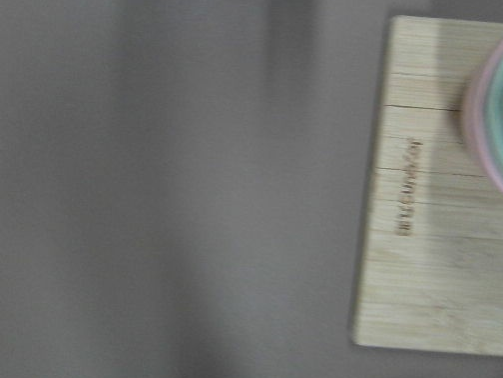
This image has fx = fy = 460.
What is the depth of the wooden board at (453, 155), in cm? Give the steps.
True span ≈ 23.7 cm
Endpoints: (439, 350), (464, 21)
Span in pixels = √((464 - 439)² + (350 - 21)²) = 330 px
Depth = focal length × true span / span in pixels = 460 × 23.7 / 330 = 33.0 cm
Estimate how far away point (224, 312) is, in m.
0.352
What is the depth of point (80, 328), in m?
0.354
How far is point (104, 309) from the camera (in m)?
0.353
